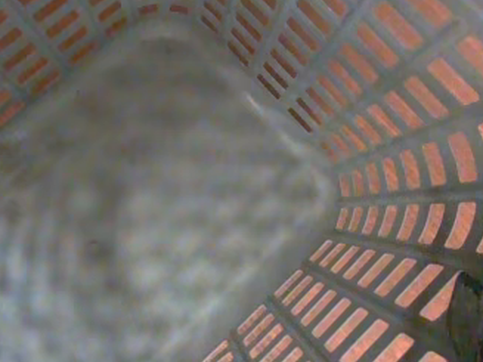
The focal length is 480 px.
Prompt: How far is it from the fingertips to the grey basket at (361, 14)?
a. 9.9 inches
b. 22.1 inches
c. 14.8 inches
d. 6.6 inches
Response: d.

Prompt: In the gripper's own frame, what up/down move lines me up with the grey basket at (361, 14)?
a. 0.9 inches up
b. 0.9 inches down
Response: a.

